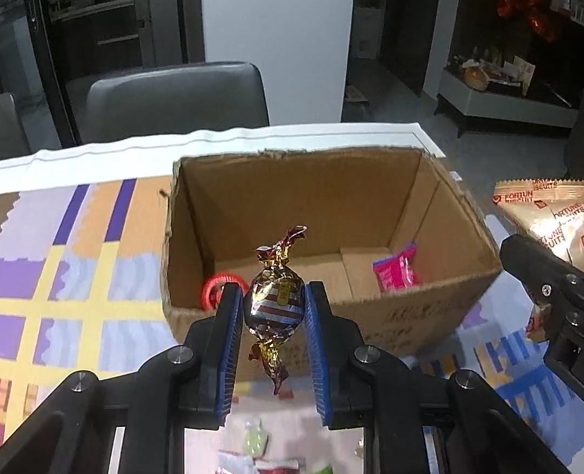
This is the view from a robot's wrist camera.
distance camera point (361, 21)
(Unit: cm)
286.4cm
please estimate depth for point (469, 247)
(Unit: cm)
24.8cm
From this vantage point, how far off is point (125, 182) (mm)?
482mm
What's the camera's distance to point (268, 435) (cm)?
25.8cm
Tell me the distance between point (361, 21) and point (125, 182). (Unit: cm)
333.1cm
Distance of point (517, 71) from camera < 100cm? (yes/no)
no
